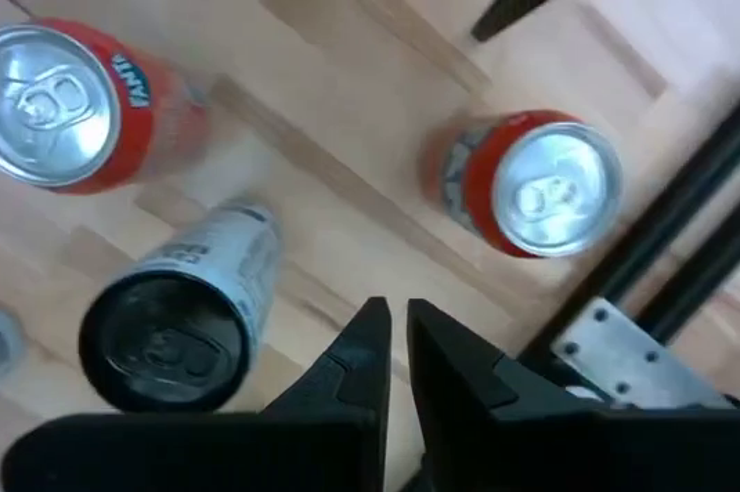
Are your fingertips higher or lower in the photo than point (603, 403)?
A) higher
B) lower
A

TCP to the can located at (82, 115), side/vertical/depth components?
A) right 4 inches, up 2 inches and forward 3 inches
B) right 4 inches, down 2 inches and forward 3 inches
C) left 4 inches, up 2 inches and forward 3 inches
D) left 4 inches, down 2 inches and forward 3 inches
C

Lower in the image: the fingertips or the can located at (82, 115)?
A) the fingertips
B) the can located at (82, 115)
A

